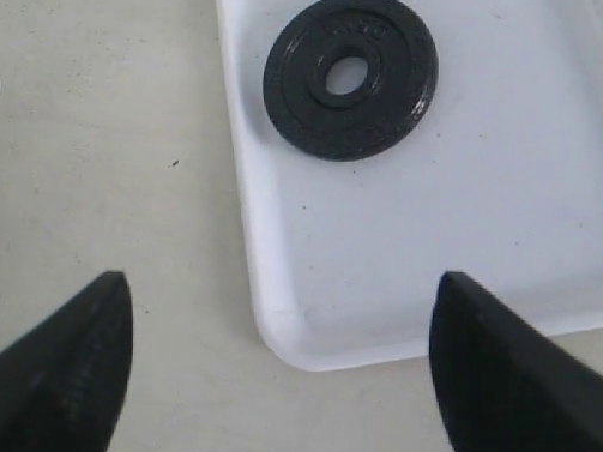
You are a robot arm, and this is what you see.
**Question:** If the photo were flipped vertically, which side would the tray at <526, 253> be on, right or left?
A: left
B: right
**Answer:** B

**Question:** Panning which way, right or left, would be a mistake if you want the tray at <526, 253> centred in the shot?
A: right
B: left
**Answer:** B

